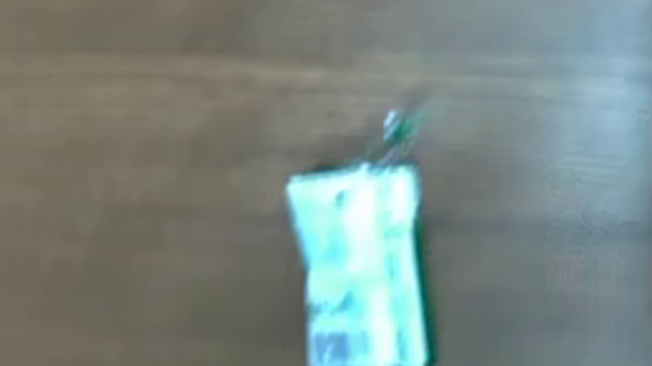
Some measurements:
What's the z-distance of the surface at (578, 6) from the camera? 358 mm
What depth does the camera see the surface at (259, 362) at? 400 mm
Kindly provide the distance between the surface at (467, 31) and the surface at (259, 362). 184 mm
Estimate the camera's range to the surface at (467, 31). 371 mm
When you look at this picture and think about how far things are from the camera, which would you say is nearer, the surface at (26, 106) or the surface at (650, 224)? the surface at (650, 224)
Can you tell how far the surface at (319, 18) is from the camera? 387 mm
